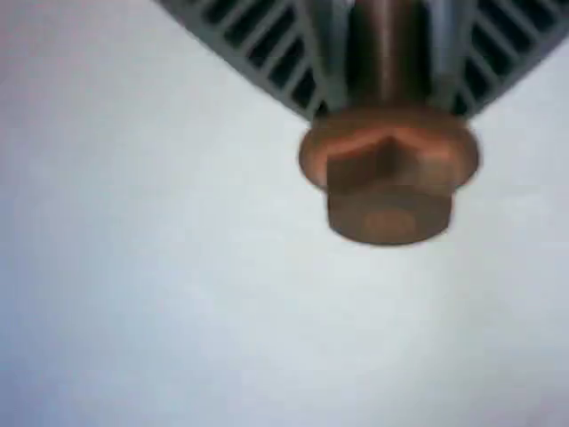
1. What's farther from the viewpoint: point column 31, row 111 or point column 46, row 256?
point column 46, row 256
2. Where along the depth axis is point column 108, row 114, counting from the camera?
approx. 0.165 metres
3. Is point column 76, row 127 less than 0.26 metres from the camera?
yep
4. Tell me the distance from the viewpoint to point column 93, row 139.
approx. 0.169 metres
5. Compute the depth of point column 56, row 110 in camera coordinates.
approx. 0.164 metres
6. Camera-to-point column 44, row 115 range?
approx. 0.164 metres
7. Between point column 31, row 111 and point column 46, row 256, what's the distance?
approx. 0.067 metres
